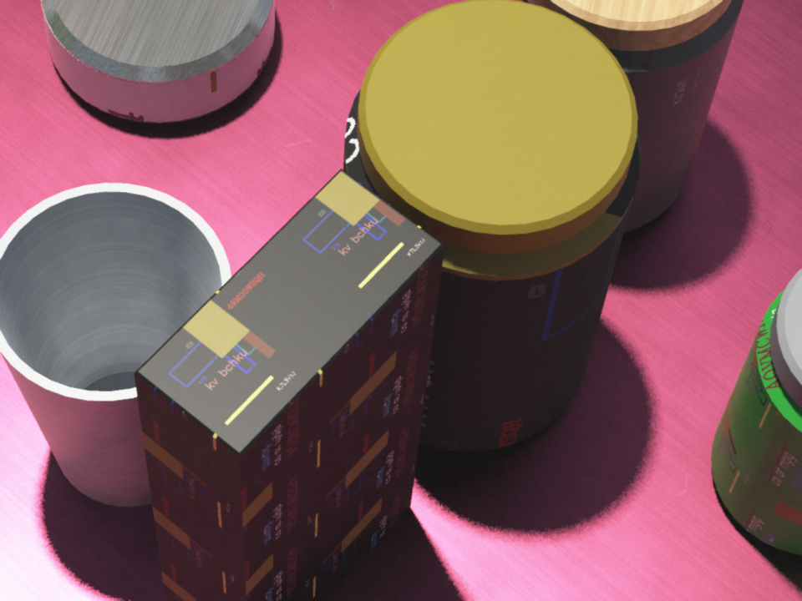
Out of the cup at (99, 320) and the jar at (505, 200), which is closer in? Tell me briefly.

Going with the jar.

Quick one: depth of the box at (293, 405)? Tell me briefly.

556 mm.

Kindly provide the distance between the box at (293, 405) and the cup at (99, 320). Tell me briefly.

I get 182 mm.

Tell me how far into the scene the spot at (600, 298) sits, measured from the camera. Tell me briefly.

Approximately 688 mm.

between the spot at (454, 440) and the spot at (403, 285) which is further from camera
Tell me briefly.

The spot at (454, 440) is the more distant one.

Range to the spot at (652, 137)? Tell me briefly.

Looks like 728 mm.

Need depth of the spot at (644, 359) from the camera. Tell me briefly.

Estimated at 767 mm.

